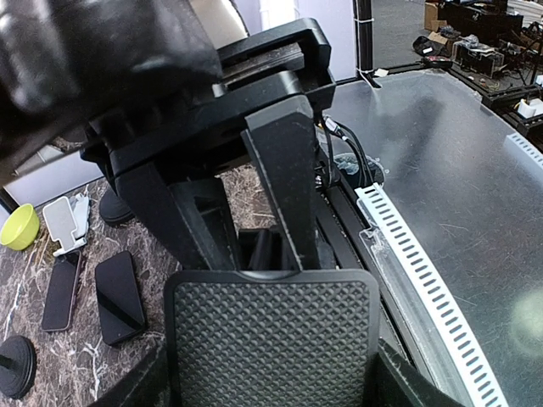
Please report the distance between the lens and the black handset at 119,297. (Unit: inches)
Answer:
14.3 inches from the camera.
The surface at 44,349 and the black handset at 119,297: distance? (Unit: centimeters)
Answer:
About 17.2 centimeters, straight-line.
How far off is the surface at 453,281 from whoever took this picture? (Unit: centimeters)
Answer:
About 29.3 centimeters.
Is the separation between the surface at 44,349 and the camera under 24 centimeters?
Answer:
No.
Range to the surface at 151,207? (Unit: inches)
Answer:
Close to 3.7 inches.
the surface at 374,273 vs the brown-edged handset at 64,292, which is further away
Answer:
The brown-edged handset at 64,292, I'd say.
